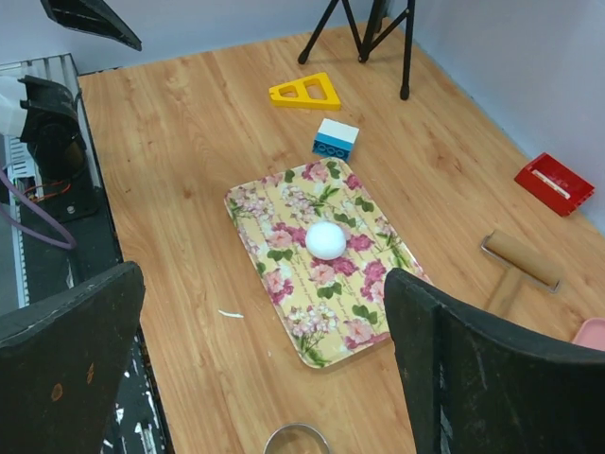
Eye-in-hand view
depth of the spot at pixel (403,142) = 741 millimetres
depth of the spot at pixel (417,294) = 113 millimetres
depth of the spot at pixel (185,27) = 834 millimetres
